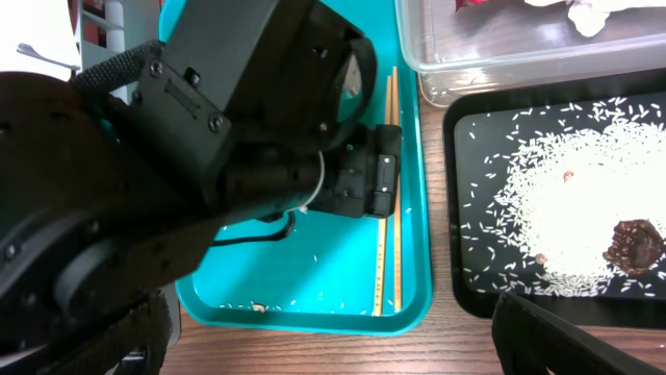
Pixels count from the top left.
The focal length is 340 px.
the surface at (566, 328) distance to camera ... 3 in.
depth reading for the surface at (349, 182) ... 9 in.
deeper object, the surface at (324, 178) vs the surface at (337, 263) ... The surface at (337, 263).
